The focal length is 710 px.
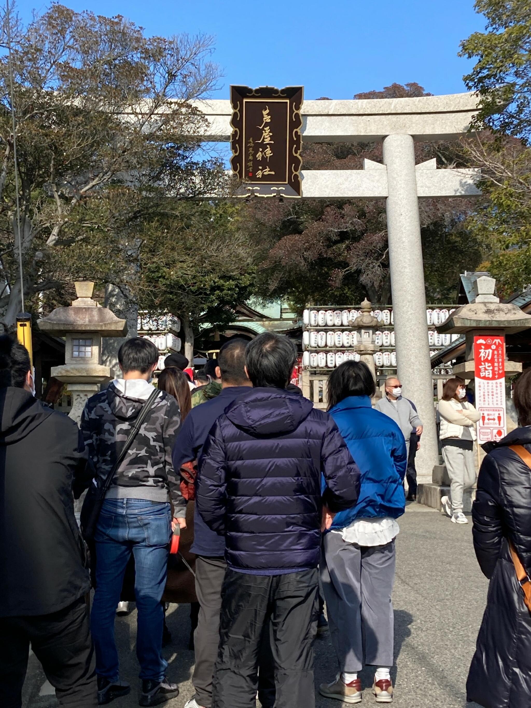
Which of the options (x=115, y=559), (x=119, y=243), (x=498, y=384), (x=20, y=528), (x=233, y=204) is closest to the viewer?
(x=20, y=528)

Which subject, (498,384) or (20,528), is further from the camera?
(498,384)

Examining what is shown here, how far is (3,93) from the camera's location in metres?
11.3

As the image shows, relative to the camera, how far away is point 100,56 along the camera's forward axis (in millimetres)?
12352

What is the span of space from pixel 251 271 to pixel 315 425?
77.0ft

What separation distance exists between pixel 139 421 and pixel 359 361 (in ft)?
3.90

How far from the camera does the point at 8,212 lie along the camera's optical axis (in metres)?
12.2

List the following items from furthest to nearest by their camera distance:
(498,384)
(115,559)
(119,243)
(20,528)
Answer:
(119,243) → (498,384) → (115,559) → (20,528)

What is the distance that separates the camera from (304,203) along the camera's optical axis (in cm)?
2517

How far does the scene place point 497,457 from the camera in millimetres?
2314

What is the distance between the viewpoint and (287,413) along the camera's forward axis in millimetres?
2592

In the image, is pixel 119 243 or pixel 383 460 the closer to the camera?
pixel 383 460

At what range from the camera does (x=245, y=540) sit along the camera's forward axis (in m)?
2.57

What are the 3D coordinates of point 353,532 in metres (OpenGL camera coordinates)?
(0.43, -0.88, -3.50)

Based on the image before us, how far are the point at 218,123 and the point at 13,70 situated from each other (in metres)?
4.03

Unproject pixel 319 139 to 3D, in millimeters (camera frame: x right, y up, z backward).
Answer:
(1078, 4280, -14203)

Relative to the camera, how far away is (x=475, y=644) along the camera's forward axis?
4152mm

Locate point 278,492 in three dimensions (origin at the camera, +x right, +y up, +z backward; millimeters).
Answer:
(48, -498, -2564)

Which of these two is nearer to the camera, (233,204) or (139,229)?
(139,229)

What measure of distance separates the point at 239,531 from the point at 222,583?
56 cm

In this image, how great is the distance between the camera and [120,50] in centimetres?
1264

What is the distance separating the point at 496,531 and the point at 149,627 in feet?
5.88

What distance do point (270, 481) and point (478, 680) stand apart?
934 mm
